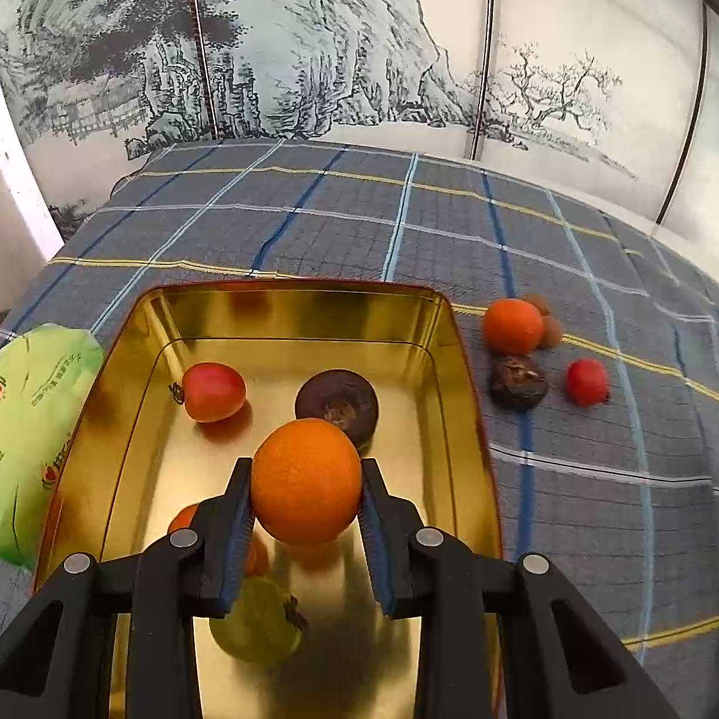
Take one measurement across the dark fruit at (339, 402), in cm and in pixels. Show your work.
Real size ≈ 3.9 cm
Edges: (304, 383), (376, 423)
Apparent size = √((376 - 304)² + (423 - 383)²) = 82 px
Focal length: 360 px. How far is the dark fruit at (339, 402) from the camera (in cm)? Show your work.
Distance = focal length · real size / apparent size = 360 · 3.9 / 82 = 17.1 cm
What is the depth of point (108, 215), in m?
0.374
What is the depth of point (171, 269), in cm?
28.7
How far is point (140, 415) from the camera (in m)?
0.192
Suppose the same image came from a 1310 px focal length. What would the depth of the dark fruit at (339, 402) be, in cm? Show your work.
Distance = focal length · real size / apparent size = 1310 · 3.9 / 82 = 62.3 cm
